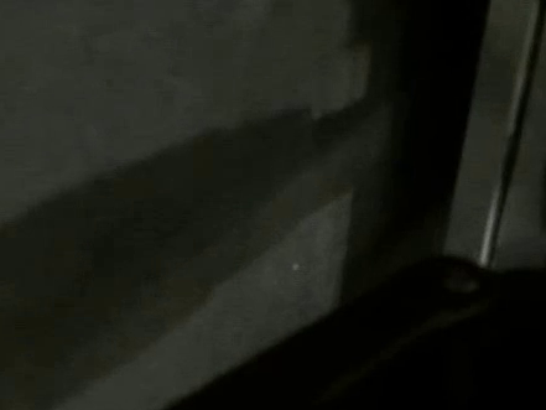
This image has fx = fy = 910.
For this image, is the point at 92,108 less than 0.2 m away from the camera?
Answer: Yes
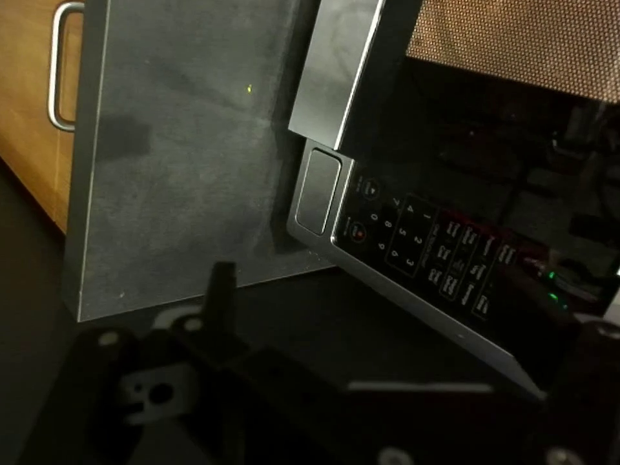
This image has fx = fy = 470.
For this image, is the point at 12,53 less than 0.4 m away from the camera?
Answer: No
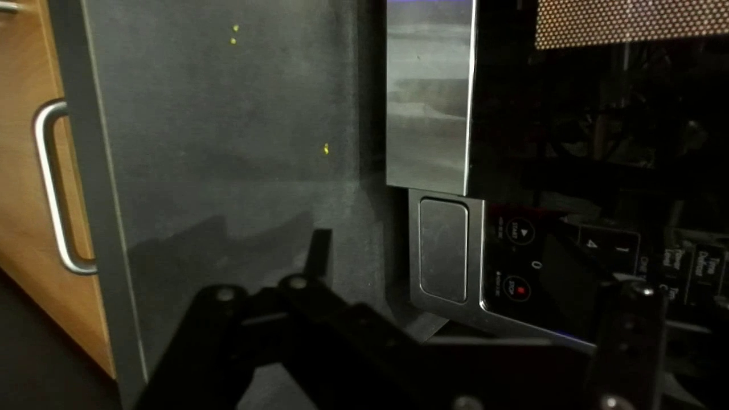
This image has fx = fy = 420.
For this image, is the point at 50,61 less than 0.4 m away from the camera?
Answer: Yes
